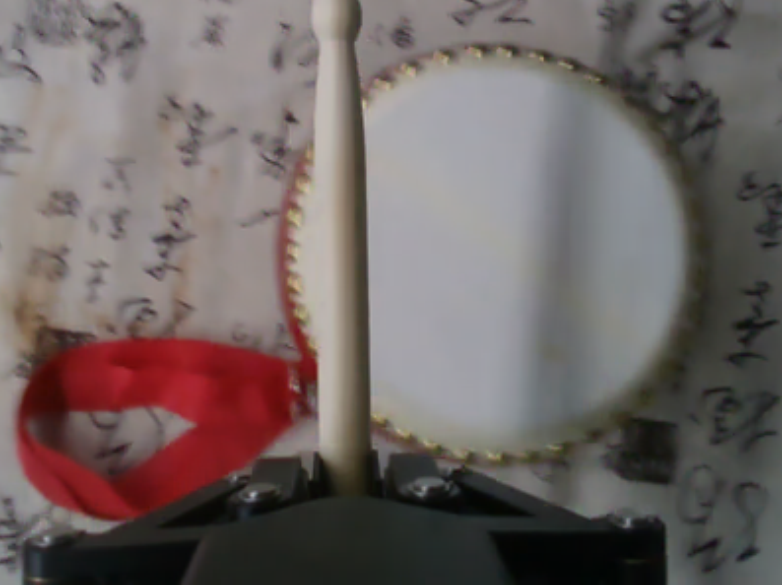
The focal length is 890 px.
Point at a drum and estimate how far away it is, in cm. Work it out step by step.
Position in the image: (536, 276)
Endpoints: (530, 52), (539, 458)
Apparent size = sqrt((539 - 530)^2 + (458 - 52)^2) = 406 px
True size: about 15.8 cm
Depth = focal length * true size / apparent size = 890 * 15.8 / 406 = 34.6 cm
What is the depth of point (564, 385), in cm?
34.0
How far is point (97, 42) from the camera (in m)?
0.47
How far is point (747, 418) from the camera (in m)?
0.45
